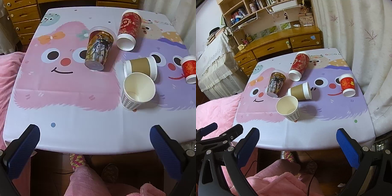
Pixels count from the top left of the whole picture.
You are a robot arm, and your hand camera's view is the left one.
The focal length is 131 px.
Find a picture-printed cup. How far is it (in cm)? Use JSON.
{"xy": [98, 50], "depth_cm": 35.5}
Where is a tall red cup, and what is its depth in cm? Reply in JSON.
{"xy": [129, 29], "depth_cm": 40.2}
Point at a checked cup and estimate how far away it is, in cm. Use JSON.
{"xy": [137, 90], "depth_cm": 32.9}
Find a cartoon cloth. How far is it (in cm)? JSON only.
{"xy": [65, 117], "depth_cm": 32.5}
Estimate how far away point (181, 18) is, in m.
0.47
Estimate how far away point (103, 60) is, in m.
0.36
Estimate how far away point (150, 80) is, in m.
0.28
